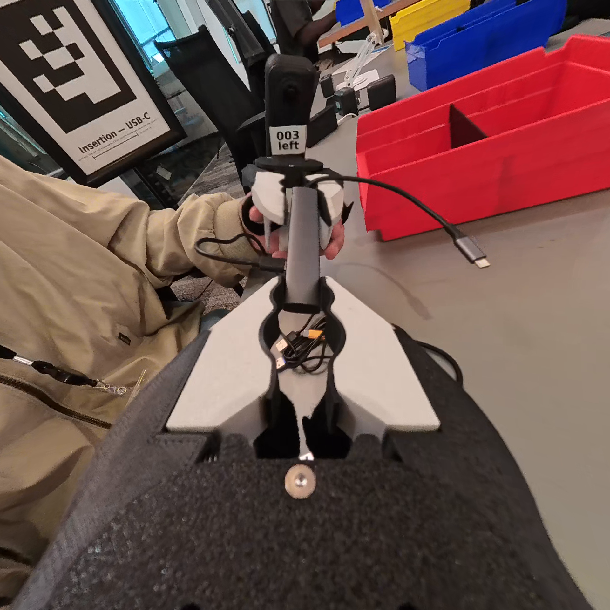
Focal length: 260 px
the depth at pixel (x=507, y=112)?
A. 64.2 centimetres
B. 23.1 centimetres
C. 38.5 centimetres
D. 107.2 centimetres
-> C.
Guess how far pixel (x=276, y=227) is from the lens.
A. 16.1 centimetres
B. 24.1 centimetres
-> B.
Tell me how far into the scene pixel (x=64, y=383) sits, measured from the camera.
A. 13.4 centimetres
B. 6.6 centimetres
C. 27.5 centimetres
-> C.
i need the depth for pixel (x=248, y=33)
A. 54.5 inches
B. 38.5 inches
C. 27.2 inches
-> A.
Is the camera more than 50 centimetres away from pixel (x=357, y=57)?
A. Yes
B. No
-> A.
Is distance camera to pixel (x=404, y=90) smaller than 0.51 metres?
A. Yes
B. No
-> B.
